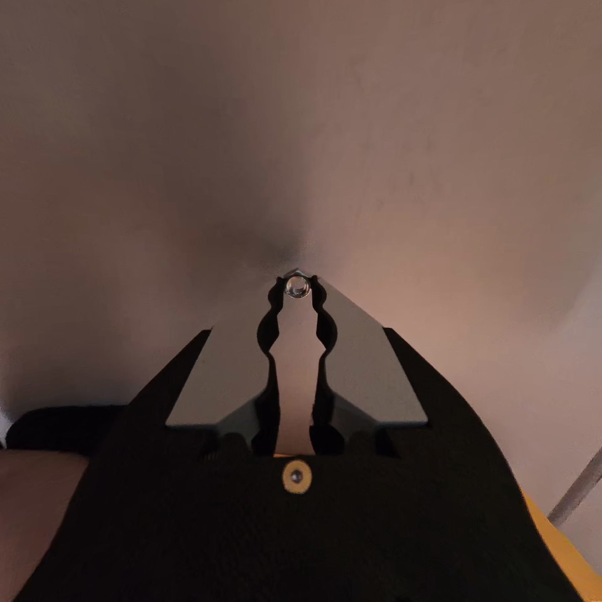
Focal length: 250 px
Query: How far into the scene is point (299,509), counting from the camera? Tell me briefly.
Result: 4.6 centimetres from the camera.
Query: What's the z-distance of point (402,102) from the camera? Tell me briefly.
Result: Roughly 13.2 centimetres.
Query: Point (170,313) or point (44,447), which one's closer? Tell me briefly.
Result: The closer one is point (170,313).
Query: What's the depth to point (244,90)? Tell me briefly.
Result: Roughly 13.0 centimetres from the viewpoint.
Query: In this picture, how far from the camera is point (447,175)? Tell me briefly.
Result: Around 14.6 centimetres.
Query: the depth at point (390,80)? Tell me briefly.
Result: The depth is 12.8 centimetres.
